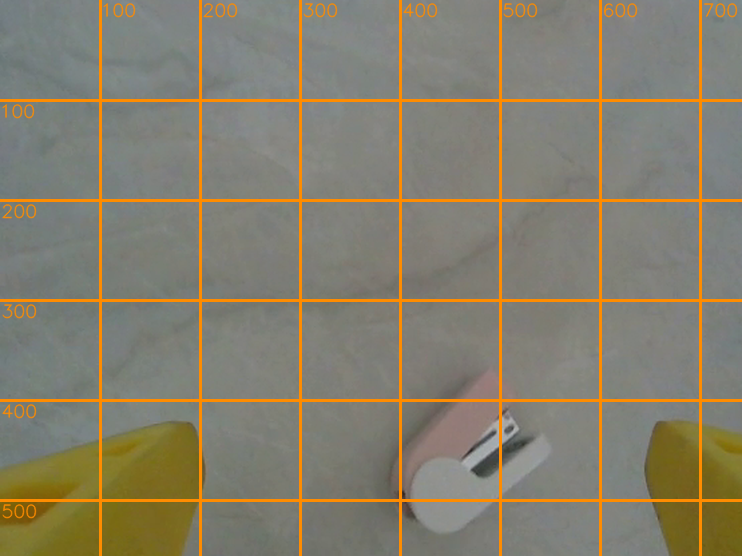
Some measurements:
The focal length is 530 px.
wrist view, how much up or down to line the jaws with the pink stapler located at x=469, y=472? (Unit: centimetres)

Down by 8.9 centimetres

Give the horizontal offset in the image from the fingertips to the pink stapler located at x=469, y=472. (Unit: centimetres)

Right by 1.8 centimetres

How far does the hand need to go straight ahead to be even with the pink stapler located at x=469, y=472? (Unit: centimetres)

Approx. 7.2 centimetres

